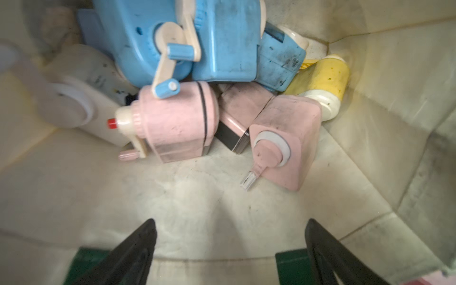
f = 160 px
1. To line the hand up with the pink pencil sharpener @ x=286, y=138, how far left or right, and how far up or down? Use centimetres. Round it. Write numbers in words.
five centimetres right and three centimetres up
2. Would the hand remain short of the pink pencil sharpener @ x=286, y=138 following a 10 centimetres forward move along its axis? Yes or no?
no
